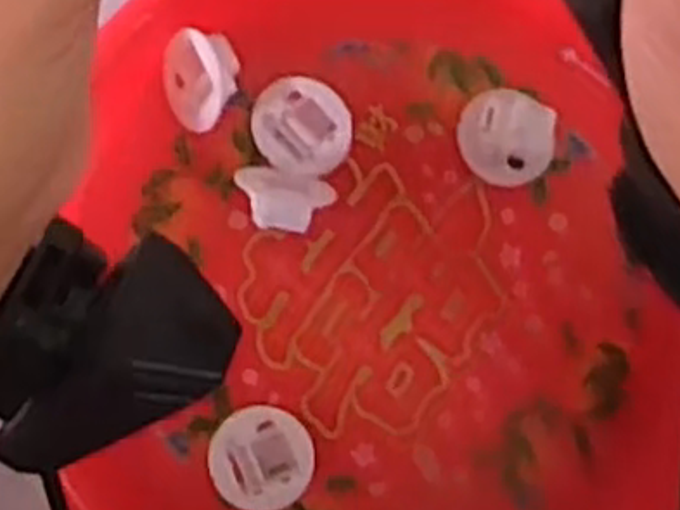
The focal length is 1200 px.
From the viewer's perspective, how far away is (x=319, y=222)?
408 millimetres

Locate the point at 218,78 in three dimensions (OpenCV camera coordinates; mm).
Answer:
(-39, -57, 383)

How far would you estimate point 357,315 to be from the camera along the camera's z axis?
407 millimetres

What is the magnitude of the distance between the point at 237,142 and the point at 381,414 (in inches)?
4.07

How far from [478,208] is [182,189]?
0.332 feet

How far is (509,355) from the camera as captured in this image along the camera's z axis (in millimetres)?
413

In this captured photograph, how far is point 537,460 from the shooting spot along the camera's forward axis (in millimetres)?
412

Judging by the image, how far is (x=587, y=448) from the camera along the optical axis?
0.414 meters

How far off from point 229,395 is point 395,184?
91 millimetres

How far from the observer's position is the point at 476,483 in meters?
0.411

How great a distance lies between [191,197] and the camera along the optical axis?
0.403m

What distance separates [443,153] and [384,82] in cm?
3.2

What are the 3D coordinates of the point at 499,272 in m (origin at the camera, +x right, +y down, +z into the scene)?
(0.054, 0.006, 0.414)

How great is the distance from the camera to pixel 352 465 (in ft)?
1.326

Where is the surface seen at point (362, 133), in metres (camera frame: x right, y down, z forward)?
(0.008, -0.041, 0.410)

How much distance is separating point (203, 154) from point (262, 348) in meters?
0.068

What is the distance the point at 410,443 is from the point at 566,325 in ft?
0.217

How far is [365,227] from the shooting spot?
40.9 cm
